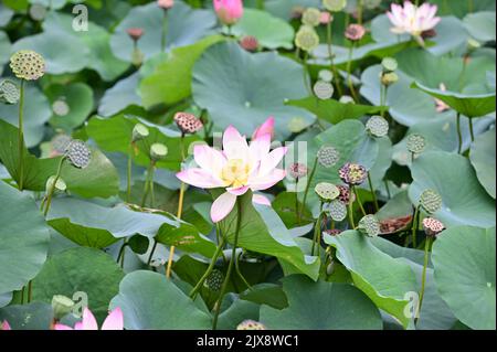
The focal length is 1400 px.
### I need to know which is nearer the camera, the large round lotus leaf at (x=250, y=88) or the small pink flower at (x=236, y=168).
small pink flower

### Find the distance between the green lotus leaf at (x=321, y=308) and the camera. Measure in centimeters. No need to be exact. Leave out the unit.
295

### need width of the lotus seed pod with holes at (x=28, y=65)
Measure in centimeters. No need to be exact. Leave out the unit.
8

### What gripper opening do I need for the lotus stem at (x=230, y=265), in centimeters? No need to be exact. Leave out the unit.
1

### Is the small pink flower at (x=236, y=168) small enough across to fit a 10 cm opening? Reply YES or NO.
NO

